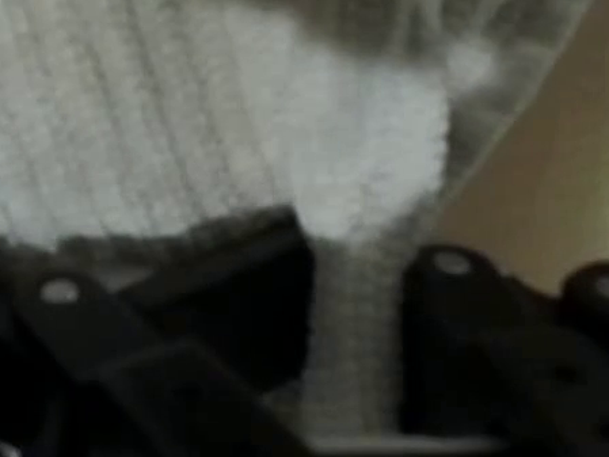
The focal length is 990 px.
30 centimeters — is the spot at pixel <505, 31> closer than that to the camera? Yes.
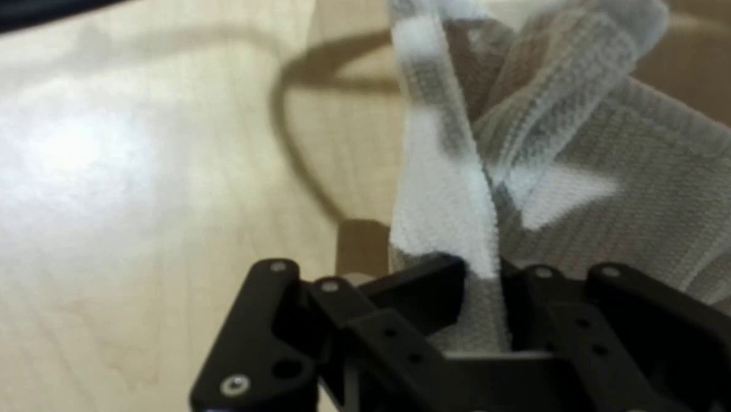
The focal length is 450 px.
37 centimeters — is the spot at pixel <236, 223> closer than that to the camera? Yes.
